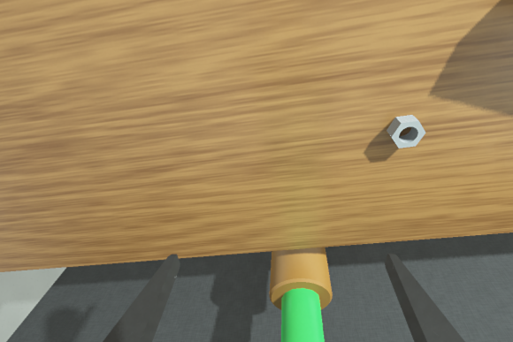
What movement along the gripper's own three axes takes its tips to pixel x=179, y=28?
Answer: left 0.079 m, up 0.076 m, forward 0.149 m
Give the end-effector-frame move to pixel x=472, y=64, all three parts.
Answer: right 0.156 m, up 0.051 m, forward 0.145 m
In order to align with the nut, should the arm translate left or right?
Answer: right
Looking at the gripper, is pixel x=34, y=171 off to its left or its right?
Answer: left
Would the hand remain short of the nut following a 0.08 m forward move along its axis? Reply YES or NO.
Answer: YES
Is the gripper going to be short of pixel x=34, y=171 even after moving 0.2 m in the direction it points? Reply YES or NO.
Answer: NO
